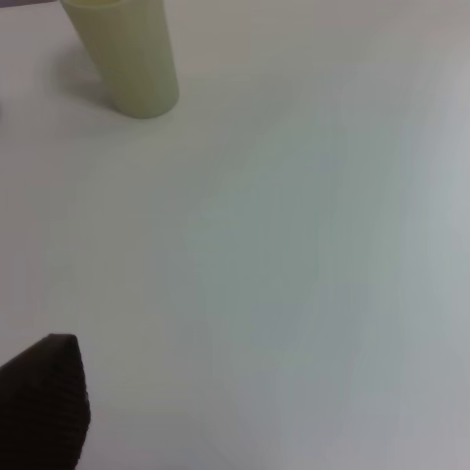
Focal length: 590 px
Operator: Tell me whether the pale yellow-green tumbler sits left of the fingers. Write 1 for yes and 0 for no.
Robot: 1
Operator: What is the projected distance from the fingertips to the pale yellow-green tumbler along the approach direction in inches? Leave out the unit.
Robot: 13.7
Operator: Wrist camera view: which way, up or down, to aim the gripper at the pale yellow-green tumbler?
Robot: up
